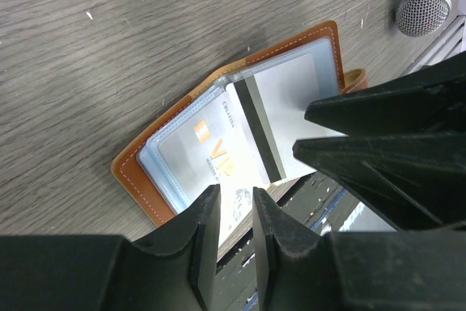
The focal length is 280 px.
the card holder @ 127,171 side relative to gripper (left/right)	left
